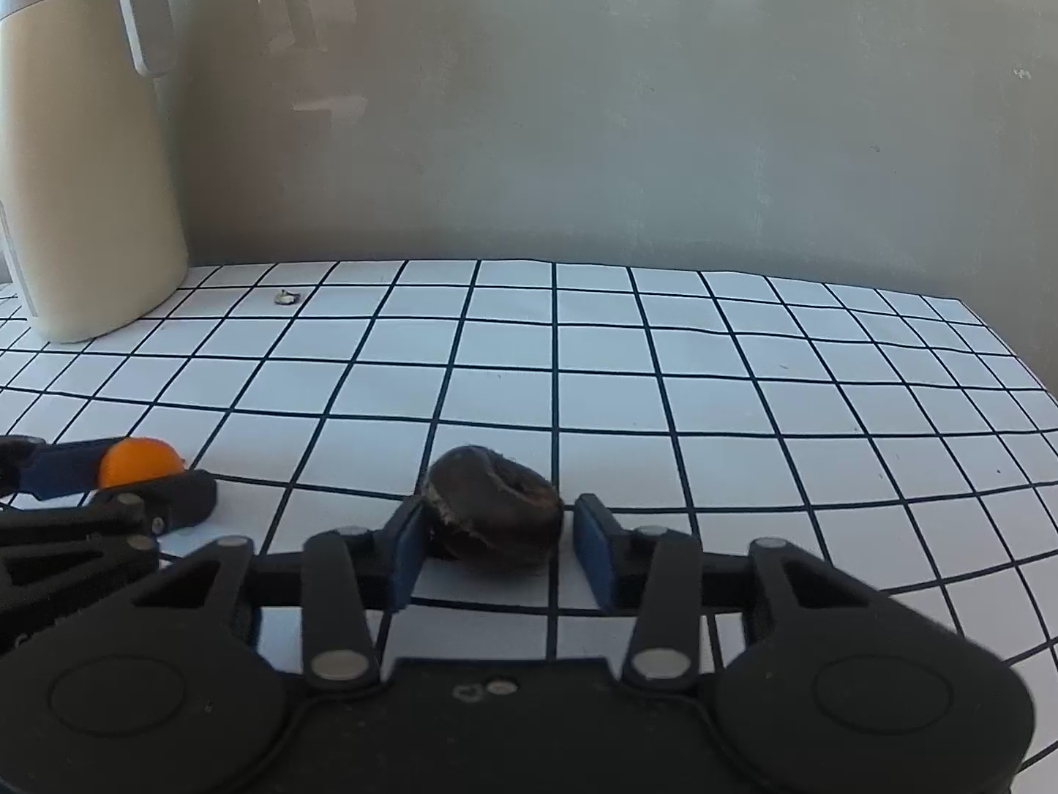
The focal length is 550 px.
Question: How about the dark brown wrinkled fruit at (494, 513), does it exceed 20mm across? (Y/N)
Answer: Y

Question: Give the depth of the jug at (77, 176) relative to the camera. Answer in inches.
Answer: Around 8.9in

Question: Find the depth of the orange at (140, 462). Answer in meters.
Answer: Around 0.169m

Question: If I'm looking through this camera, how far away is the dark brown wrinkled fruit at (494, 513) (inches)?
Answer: Around 5.0in

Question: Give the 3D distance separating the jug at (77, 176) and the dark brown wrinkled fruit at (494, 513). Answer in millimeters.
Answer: Around 303mm

